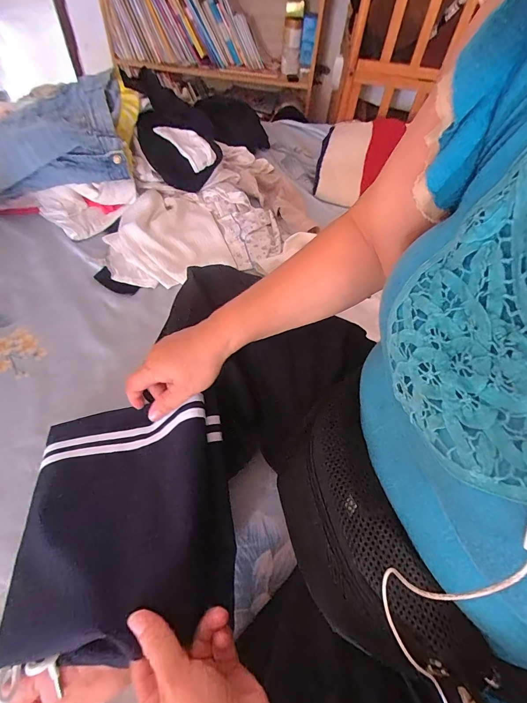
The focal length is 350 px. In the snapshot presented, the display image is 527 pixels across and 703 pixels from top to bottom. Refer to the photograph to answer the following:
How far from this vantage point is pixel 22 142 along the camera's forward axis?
684 millimetres

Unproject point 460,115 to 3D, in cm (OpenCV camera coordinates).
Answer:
(11.2, -13.4, 19.6)

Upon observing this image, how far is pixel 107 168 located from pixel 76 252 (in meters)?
0.186

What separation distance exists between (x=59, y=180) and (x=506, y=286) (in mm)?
842

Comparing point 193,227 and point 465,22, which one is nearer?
point 193,227

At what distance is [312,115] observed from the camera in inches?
62.35

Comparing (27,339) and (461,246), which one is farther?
(27,339)

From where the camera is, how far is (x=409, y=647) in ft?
0.746

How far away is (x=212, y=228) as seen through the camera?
784mm

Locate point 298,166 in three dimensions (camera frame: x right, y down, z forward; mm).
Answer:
(102, -545, 1016)

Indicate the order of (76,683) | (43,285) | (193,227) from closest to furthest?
(76,683)
(43,285)
(193,227)

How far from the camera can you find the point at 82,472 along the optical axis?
1.333 feet

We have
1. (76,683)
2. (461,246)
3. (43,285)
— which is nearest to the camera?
(461,246)

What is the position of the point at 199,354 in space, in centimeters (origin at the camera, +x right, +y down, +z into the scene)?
(-6.5, 0.3, 35.1)

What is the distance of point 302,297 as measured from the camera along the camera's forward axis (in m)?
0.359

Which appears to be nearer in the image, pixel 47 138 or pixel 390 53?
pixel 47 138

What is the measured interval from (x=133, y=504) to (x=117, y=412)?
0.415 feet

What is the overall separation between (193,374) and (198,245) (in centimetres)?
47.9

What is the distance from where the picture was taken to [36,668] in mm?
293

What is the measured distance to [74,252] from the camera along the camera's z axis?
731 millimetres

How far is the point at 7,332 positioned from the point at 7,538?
0.342 meters

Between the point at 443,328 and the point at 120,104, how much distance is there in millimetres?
902

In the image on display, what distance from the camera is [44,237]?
0.748 meters
